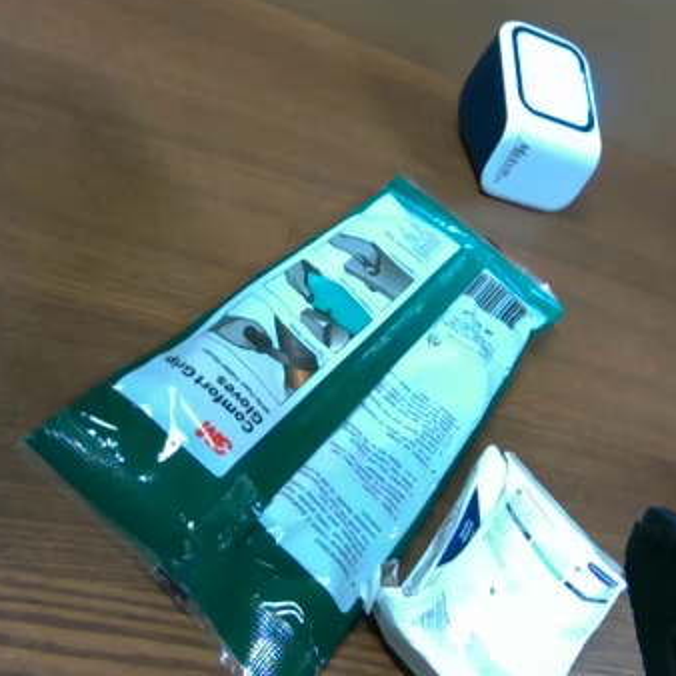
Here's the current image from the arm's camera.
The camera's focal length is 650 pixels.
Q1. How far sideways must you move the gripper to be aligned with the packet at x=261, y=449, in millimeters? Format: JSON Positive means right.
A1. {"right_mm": -15}

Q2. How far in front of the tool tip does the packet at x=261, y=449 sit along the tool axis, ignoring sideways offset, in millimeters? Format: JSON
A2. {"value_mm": 147}

